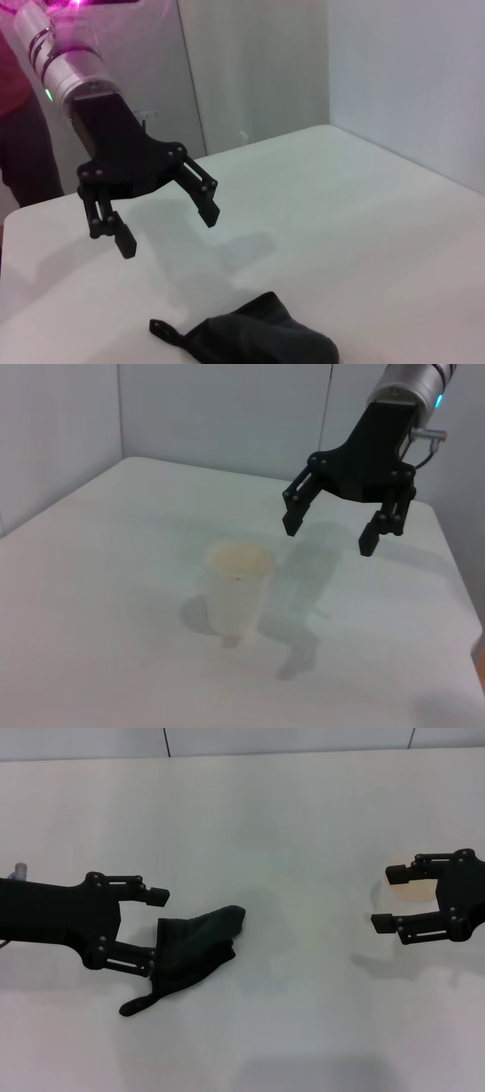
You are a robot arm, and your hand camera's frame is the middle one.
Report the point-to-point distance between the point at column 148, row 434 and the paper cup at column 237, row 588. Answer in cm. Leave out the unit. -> 56.2
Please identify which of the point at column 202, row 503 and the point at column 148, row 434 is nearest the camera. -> point at column 202, row 503
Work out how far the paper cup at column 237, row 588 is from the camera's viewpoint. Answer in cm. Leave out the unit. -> 42.7
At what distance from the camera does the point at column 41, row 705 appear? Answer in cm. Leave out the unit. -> 37.1
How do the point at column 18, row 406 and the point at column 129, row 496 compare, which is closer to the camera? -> point at column 18, row 406
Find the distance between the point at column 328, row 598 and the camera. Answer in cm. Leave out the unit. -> 54.7
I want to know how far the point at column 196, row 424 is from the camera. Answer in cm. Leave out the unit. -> 86.7
